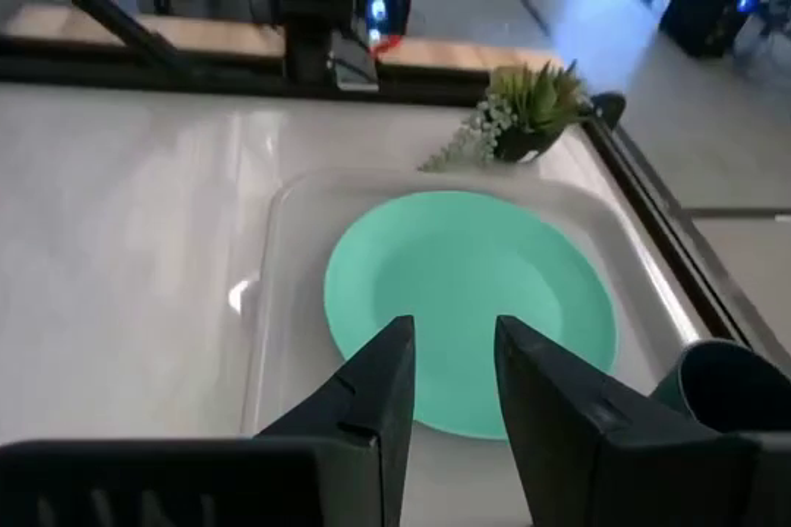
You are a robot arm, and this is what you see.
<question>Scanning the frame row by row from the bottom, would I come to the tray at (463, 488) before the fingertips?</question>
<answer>Yes.</answer>
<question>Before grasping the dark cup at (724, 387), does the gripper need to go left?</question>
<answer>No.</answer>
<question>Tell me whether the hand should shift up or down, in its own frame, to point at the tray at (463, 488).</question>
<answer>down</answer>
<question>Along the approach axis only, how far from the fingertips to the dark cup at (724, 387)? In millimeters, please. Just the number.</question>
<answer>165</answer>
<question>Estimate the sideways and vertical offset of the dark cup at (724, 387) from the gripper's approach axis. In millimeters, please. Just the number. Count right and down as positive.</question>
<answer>(187, 129)</answer>
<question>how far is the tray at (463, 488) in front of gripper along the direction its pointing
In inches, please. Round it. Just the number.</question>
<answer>6</answer>
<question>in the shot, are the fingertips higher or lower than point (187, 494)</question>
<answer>Higher.</answer>
